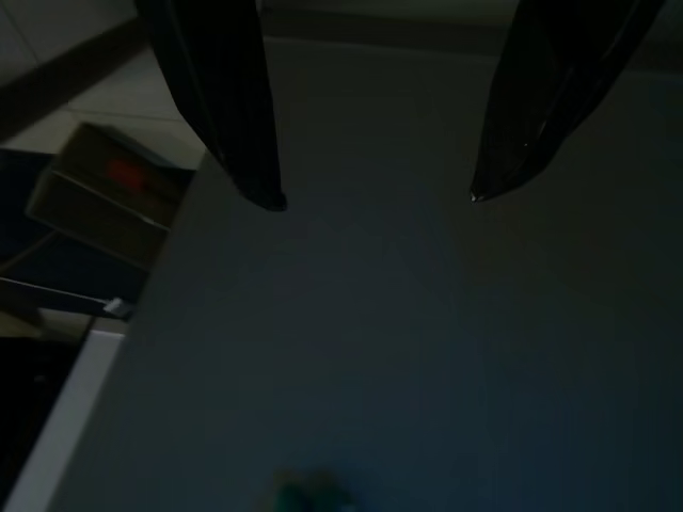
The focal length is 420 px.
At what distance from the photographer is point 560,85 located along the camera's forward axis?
2.77 inches

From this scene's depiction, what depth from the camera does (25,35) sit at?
0.904 metres

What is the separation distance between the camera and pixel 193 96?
71 mm

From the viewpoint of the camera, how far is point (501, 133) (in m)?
0.090

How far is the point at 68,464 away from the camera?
440mm

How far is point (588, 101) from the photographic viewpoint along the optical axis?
71mm

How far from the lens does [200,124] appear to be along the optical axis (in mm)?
79

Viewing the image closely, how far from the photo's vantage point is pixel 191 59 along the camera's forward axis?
65 millimetres
